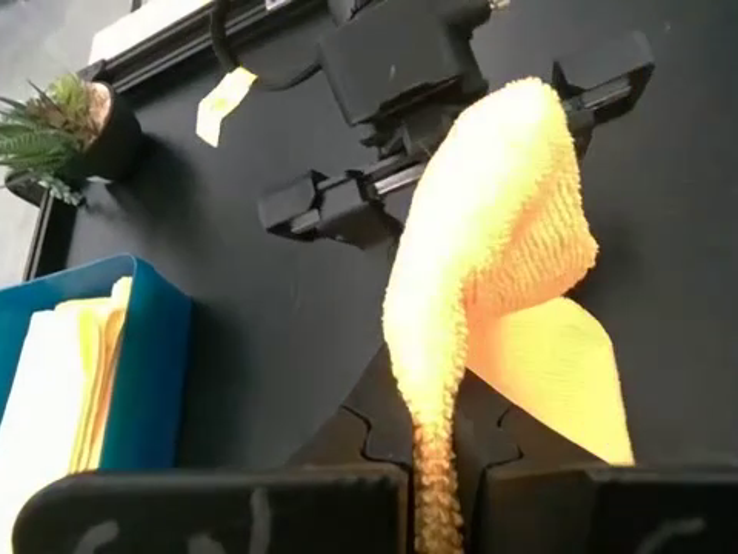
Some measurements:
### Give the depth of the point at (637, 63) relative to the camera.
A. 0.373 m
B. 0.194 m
B

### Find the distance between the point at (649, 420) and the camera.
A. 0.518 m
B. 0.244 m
B

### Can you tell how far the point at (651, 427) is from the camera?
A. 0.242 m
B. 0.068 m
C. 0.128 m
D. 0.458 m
A

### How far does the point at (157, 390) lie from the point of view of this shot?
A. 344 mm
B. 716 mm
A

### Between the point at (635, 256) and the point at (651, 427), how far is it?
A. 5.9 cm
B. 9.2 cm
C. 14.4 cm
B

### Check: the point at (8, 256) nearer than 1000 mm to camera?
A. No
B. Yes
A

